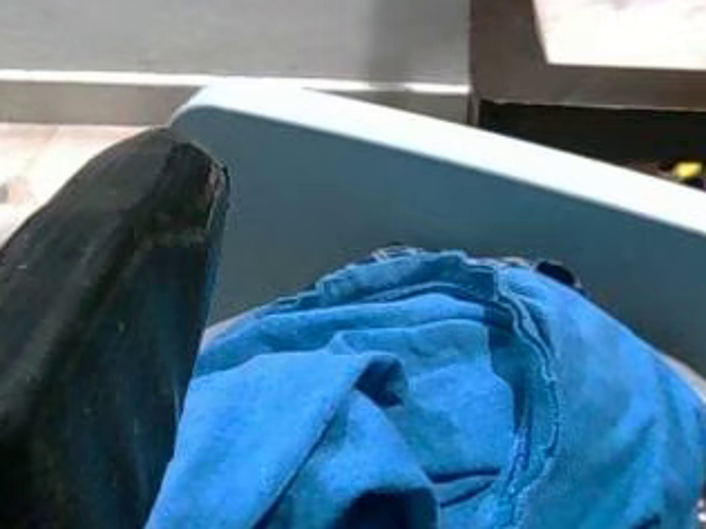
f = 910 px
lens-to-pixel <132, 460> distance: 8 cm.
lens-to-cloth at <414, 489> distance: 23 cm.
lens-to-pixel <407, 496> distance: 23 cm.
